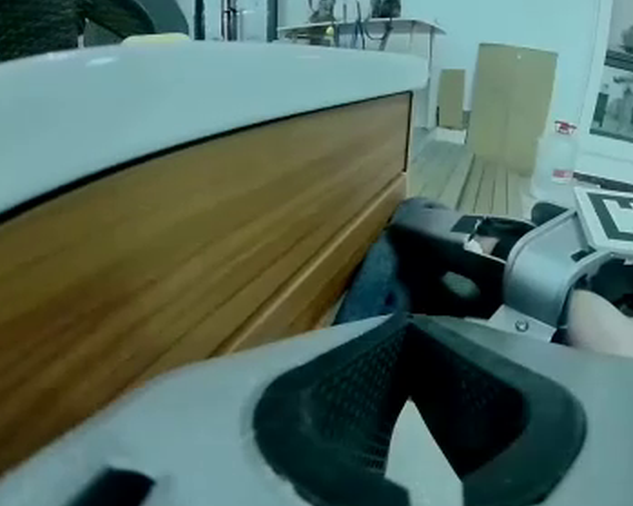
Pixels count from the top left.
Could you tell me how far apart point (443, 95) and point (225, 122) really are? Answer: They're about 2268 millimetres apart.
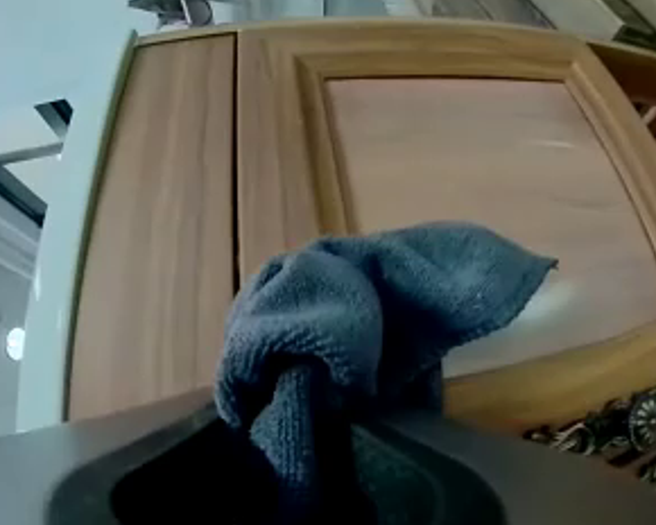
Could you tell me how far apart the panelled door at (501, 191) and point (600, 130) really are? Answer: They're about 110 millimetres apart.
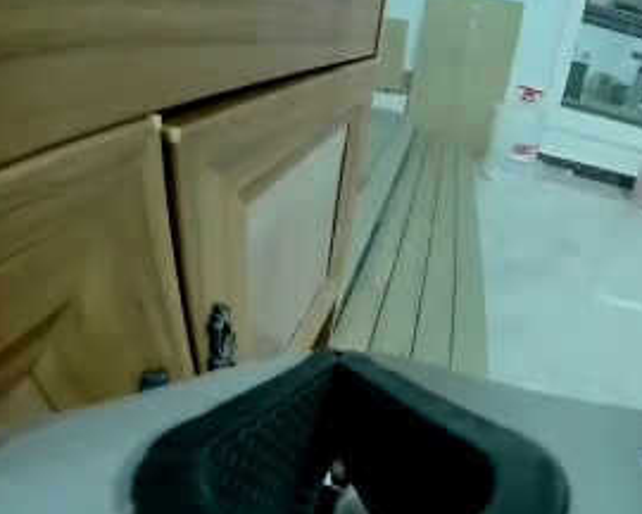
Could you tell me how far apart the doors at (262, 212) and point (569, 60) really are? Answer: They're about 2486 millimetres apart.
